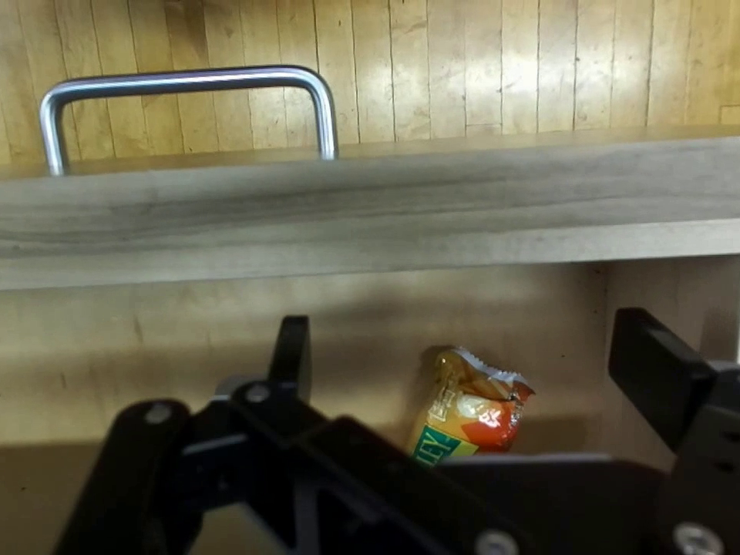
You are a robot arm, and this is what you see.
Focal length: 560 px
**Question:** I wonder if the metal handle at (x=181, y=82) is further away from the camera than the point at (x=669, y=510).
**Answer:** yes

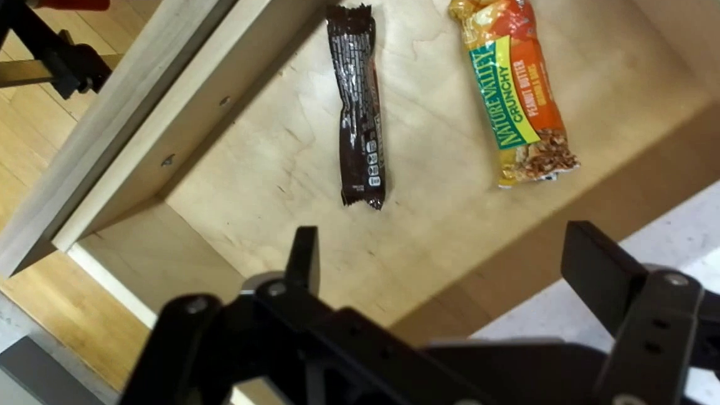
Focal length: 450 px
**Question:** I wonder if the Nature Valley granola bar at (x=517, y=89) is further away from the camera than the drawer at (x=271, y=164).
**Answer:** no

